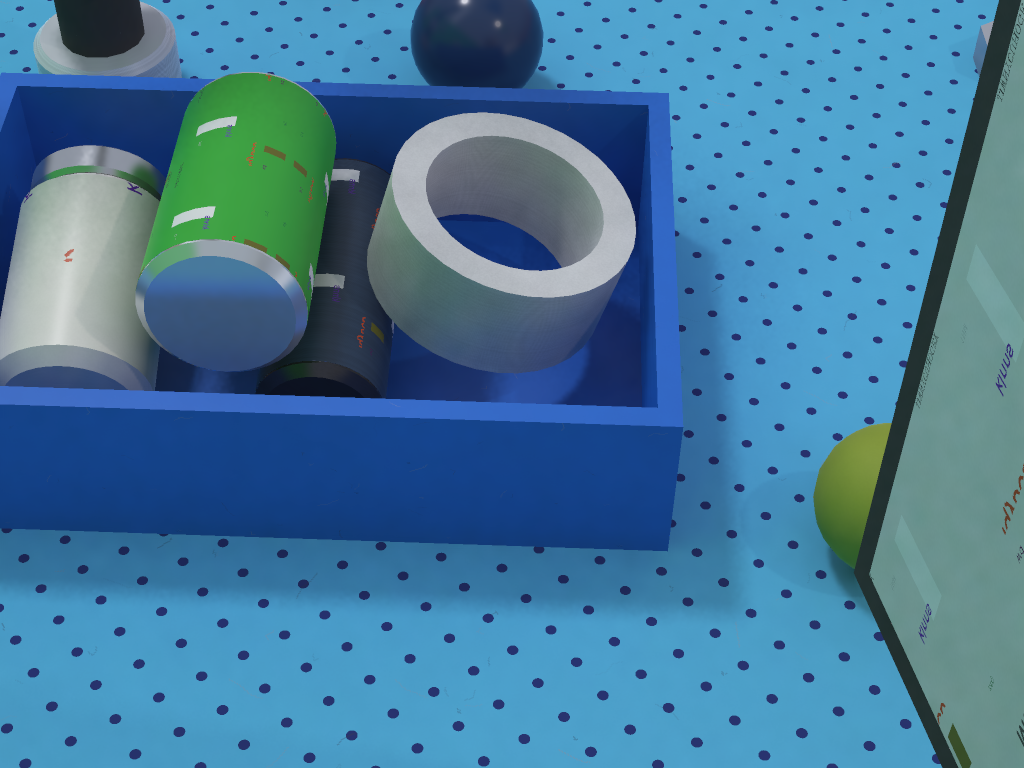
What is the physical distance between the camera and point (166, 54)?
34.57 inches

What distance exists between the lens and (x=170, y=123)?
80.1 centimetres

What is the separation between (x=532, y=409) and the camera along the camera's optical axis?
0.66 metres

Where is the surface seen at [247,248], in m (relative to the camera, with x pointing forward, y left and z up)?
(0.657, 0.098, 0.050)

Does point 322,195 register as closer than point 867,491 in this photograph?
No

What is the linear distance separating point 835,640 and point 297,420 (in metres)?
0.22

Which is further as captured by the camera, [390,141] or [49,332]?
[390,141]

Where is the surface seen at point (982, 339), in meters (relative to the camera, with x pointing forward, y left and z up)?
(0.404, -0.107, 0.010)

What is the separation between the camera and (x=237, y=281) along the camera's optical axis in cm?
66.3

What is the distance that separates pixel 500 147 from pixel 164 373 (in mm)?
176

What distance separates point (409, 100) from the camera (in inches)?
31.00

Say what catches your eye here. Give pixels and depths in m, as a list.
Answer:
- ball (477, 42): 0.854 m
- jar (81, 274): 0.710 m

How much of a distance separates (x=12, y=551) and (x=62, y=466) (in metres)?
0.05

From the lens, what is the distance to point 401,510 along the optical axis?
696 mm

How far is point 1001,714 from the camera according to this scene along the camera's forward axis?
0.43 metres

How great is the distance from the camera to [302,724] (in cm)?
65.2

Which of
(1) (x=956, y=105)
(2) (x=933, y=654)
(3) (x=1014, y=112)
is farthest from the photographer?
(1) (x=956, y=105)

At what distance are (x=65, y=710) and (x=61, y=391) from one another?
11.8 centimetres
